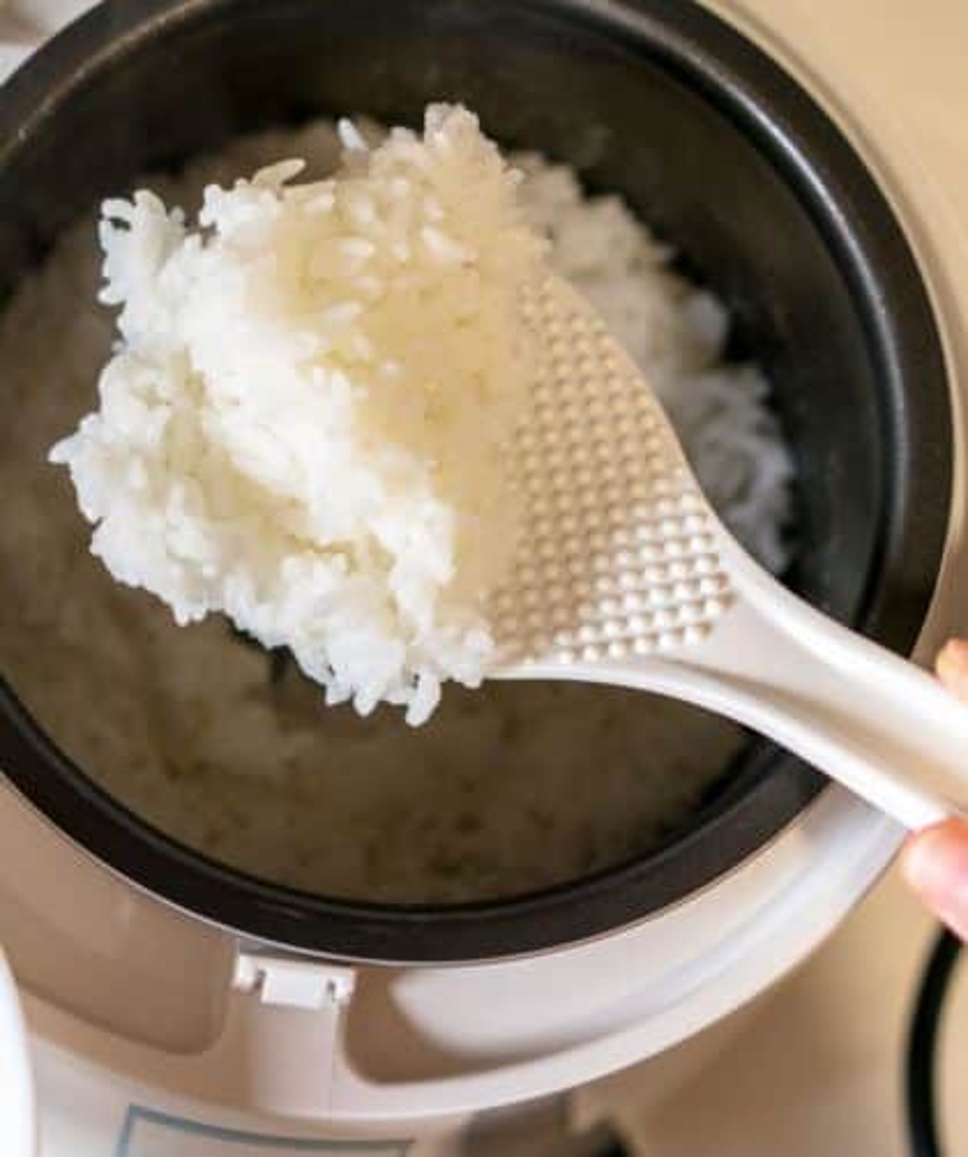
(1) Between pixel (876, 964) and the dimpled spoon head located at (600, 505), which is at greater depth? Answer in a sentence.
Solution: Looking at pixel (876, 964) and the dimpled spoon head located at (600, 505), the one further back is pixel (876, 964).
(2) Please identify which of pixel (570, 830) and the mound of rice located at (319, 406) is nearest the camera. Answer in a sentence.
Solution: Checking pixel (570, 830) against the mound of rice located at (319, 406), the one with less depth is the mound of rice located at (319, 406).
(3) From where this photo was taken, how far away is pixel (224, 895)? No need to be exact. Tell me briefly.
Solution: Measured from the camera, pixel (224, 895) is 43 cm away.
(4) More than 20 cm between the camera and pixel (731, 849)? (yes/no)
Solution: yes
